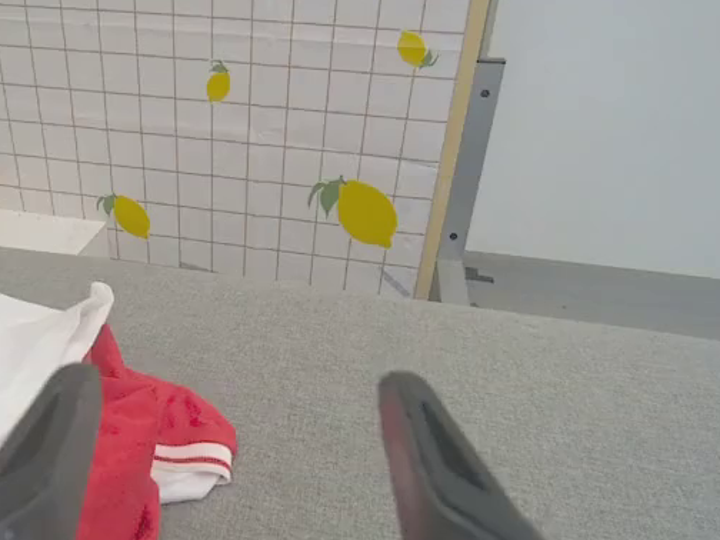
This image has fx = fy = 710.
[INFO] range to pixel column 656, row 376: 16.9 inches
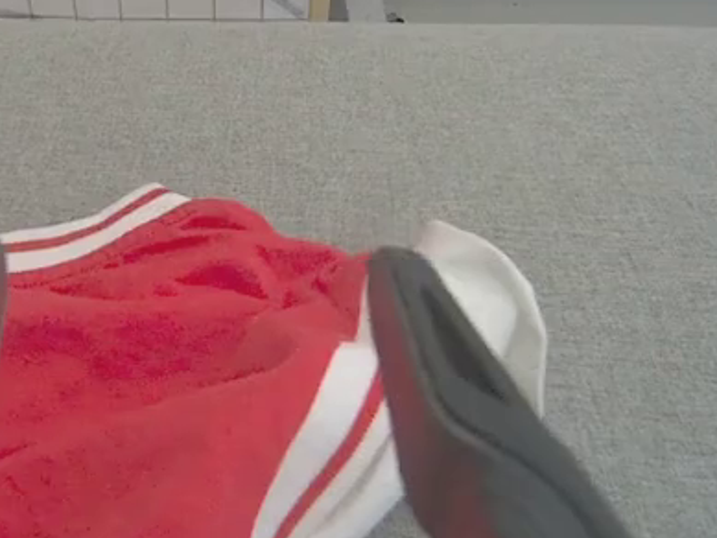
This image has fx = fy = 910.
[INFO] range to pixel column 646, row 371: 10.5 inches
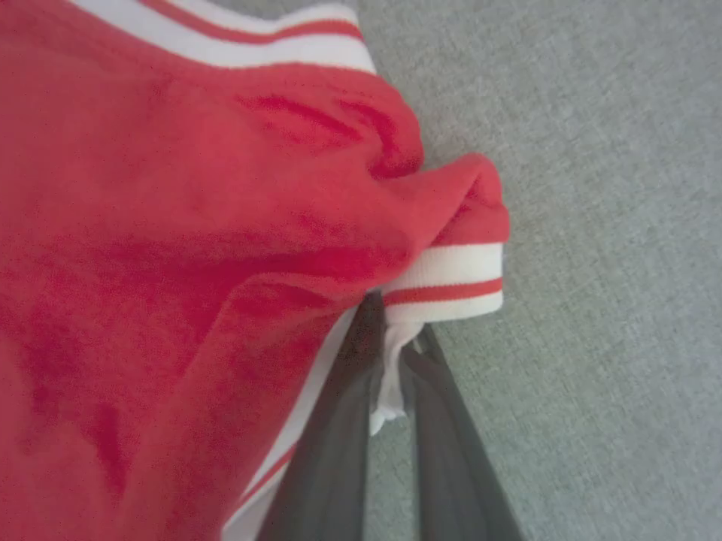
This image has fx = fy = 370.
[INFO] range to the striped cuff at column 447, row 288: 3.4 inches
